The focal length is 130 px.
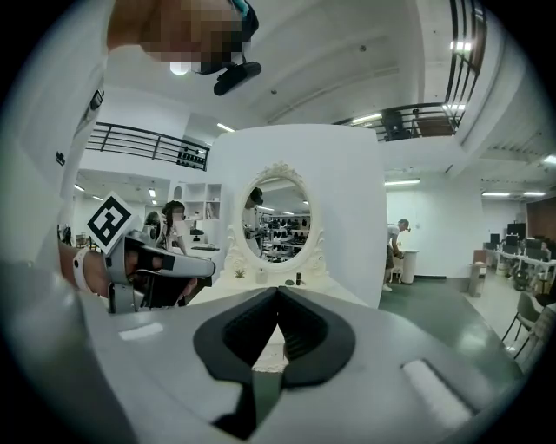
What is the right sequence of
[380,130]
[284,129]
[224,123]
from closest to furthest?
[284,129], [380,130], [224,123]

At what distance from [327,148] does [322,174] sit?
0.267m

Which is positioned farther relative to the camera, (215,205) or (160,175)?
(160,175)

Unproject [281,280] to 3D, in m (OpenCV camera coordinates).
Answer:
(0.022, 0.356, 0.757)

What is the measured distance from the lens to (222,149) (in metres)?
2.489

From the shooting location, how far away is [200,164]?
3526 mm

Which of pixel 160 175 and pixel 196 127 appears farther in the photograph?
pixel 196 127

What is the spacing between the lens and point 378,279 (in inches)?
30.80

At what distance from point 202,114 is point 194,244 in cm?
421.4

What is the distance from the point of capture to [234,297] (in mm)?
86

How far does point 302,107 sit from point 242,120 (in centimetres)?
229.1

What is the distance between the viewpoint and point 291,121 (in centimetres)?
451.9

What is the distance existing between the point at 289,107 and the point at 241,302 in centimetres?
577.5

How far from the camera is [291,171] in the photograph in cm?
80.1

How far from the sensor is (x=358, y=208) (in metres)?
0.899

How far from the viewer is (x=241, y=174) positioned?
1.914 metres

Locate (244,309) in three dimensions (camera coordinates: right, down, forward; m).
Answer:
(-0.021, 0.055, 0.073)
